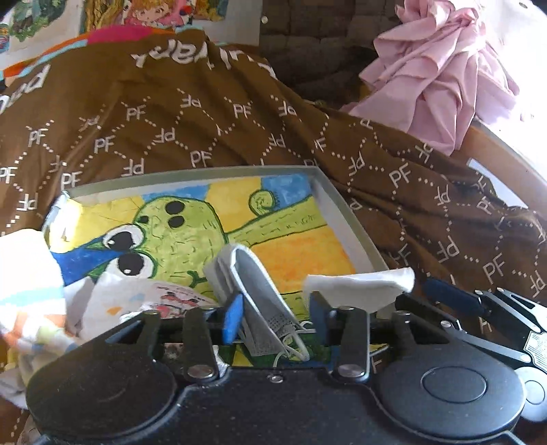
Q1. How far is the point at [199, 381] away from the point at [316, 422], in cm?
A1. 3.0 centimeters

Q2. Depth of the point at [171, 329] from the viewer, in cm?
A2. 8.5 centimeters

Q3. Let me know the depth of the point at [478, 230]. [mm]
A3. 250 millimeters

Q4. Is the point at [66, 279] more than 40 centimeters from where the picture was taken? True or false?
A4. False

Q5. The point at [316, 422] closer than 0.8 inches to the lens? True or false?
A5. False

